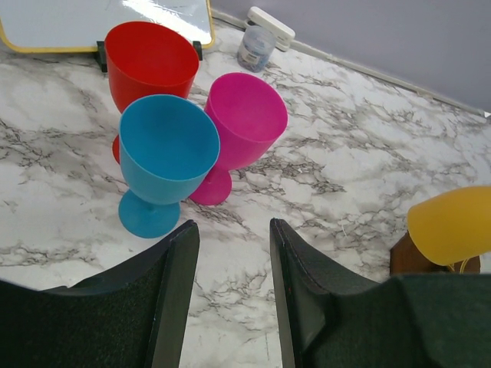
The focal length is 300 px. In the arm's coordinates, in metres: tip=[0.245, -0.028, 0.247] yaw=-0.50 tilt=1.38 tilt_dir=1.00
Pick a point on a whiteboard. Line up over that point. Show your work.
Whiteboard: pixel (34, 26)
Spot straight below the gripper: (168, 295)
Offset right in the picture ≈ -0.212 m
Offset up in the picture ≈ 0.308 m
Picture right, in the arm's axes = (cos(yaw), sin(yaw)) = (cos(-0.50), sin(-0.50)) = (0.878, -0.479)
Picture up, in the arm's axes = (-sin(yaw), cos(yaw)) = (0.479, 0.878)
Move = offset right * picture right + offset up * picture up = -0.212 * (0.878, -0.479) + 0.308 * (0.479, 0.878) = (-0.039, 0.372) m
New position = tip + move = (0.245, -0.028) + (-0.039, 0.372) = (0.206, 0.344) m
Length of the move = sqrt((-0.039)^2 + 0.372^2) = 0.374 m
Lined up to begin with (within 0.02 m)? 0.374 >= 0.02, so no
